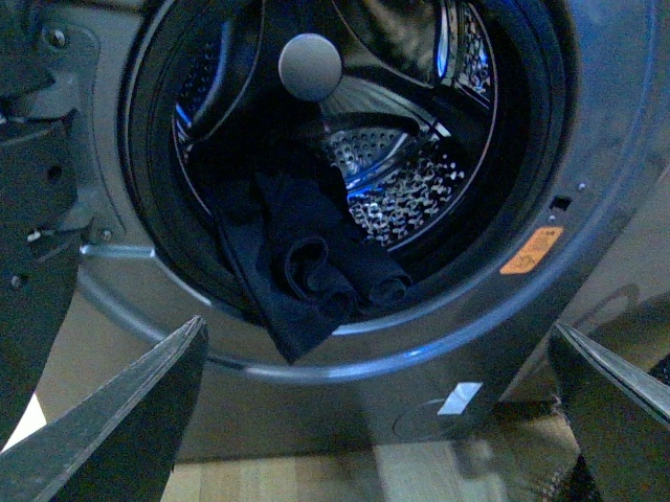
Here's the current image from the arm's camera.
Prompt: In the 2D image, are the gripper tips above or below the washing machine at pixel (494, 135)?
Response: below

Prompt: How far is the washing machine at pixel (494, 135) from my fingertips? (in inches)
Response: 15.0

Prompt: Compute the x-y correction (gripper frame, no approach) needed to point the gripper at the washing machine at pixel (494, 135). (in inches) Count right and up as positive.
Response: [6.0, -1.5]

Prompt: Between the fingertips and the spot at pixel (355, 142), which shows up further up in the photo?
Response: the spot at pixel (355, 142)

